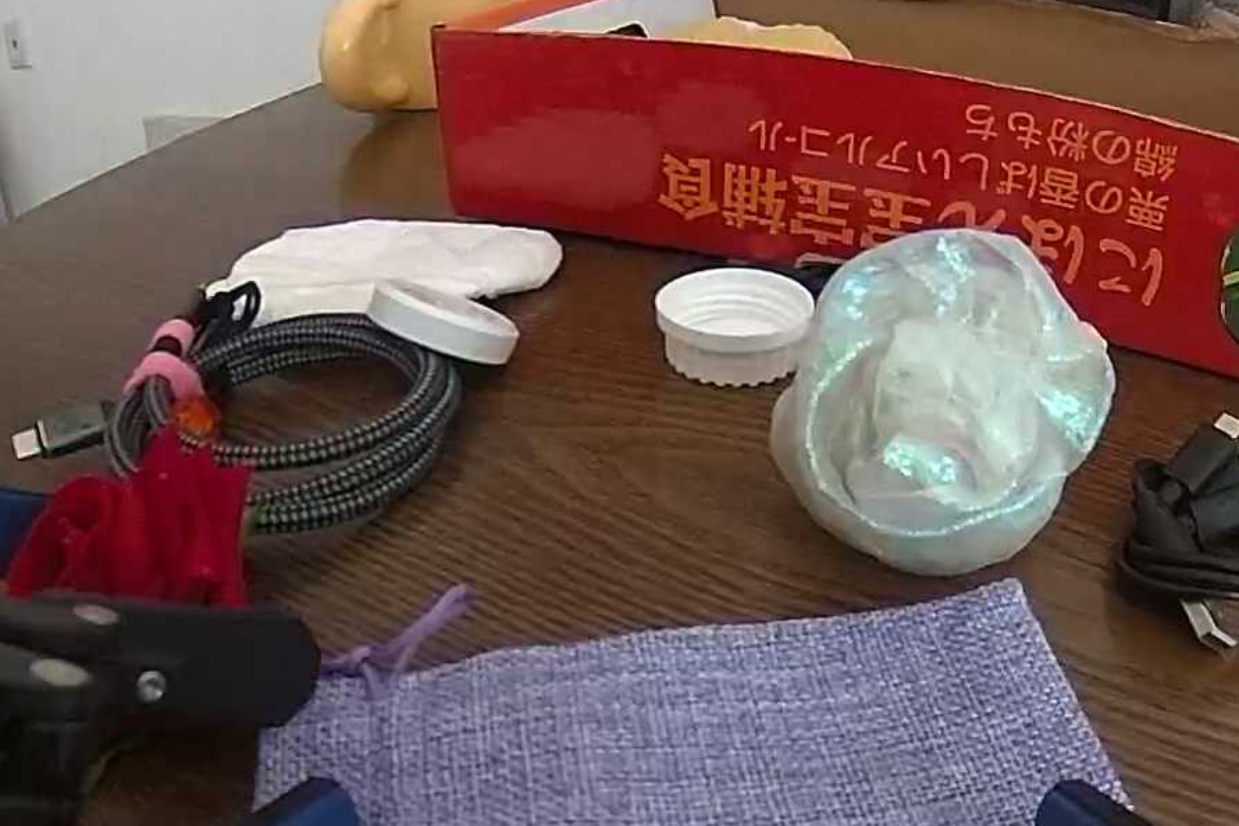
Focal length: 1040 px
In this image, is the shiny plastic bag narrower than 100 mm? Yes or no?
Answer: yes
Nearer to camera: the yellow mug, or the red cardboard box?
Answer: The red cardboard box.
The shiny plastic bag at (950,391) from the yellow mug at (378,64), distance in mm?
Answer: That's roughly 418 mm.
